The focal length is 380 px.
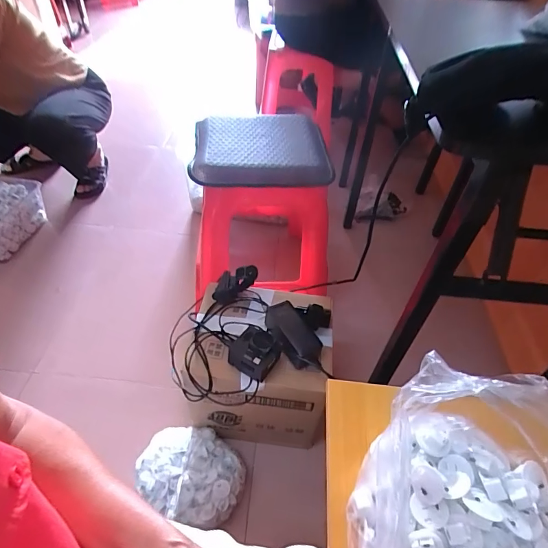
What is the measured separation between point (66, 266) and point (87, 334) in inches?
10.97

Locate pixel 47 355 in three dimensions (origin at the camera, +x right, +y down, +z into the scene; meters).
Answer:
(-0.825, 0.296, 1.395)

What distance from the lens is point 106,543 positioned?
0.27 m

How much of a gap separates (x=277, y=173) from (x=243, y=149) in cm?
11.9

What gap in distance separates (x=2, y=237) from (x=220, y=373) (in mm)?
1015

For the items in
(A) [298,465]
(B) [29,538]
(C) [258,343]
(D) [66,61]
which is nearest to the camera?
(B) [29,538]

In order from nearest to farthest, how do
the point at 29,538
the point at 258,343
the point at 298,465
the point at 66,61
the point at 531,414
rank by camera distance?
1. the point at 29,538
2. the point at 531,414
3. the point at 258,343
4. the point at 298,465
5. the point at 66,61

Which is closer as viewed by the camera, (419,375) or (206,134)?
(419,375)

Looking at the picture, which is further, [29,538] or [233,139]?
[233,139]

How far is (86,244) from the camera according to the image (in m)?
1.48

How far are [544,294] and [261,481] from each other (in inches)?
28.33

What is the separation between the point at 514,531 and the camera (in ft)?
1.08

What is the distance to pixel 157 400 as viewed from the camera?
100.7 centimetres

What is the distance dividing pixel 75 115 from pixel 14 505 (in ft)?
4.42

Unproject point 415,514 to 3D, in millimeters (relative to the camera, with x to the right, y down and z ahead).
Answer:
(130, 221, 352)

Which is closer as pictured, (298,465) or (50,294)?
(298,465)

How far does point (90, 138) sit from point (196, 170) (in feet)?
2.34

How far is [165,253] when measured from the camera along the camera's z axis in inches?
58.21

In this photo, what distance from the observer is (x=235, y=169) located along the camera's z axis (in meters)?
0.84

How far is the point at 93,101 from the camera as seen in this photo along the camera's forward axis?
4.664 feet

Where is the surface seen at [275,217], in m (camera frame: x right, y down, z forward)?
(0.004, -0.221, 1.496)

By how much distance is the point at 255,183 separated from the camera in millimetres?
859

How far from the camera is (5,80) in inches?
51.99
